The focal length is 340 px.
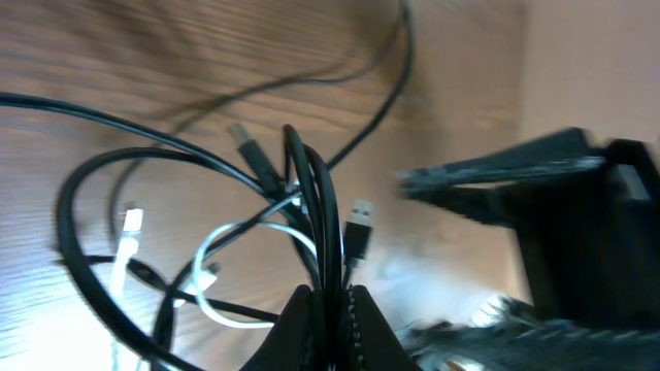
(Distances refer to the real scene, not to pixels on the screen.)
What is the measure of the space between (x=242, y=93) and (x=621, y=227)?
29.2 cm

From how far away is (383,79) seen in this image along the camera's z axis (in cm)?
46.8

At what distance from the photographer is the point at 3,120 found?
0.20 m

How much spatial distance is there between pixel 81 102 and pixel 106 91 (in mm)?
18

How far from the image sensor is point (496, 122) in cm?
80.0

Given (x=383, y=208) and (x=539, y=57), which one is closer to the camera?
(x=383, y=208)

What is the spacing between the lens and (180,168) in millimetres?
283

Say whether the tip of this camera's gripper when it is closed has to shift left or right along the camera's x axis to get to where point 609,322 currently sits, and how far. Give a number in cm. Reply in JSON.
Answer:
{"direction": "right", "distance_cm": 10.7}

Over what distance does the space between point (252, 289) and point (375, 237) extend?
8.41 inches

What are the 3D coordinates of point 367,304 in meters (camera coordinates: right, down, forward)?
(0.008, 0.028, 0.079)

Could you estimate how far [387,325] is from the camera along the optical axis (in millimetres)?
70

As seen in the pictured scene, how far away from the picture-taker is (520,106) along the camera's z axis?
33.16 inches

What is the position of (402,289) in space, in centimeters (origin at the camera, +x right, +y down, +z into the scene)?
(12.1, 17.7, 57.5)

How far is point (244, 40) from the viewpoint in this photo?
0.31 meters

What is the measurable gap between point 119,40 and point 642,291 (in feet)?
1.07

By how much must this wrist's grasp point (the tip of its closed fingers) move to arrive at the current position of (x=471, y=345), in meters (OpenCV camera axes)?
(0.048, 0.020, 0.017)

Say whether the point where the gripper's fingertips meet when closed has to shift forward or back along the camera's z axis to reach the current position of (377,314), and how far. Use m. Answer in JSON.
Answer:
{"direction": "back", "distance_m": 0.021}

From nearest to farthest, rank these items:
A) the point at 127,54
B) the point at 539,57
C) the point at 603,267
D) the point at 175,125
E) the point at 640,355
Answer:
the point at 640,355 < the point at 603,267 < the point at 127,54 < the point at 175,125 < the point at 539,57

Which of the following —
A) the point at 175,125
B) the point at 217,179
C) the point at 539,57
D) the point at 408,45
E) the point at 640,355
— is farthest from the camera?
the point at 539,57

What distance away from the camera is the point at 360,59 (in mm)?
429

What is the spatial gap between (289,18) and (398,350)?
353 mm

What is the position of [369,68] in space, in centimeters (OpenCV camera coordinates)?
(5.0, -15.6, 44.5)

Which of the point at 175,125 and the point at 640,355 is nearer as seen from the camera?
the point at 640,355

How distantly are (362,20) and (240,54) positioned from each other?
18.9 cm

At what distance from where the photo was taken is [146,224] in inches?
10.60

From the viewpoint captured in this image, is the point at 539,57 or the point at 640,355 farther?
the point at 539,57

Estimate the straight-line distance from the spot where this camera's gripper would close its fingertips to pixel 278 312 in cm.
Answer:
31.4
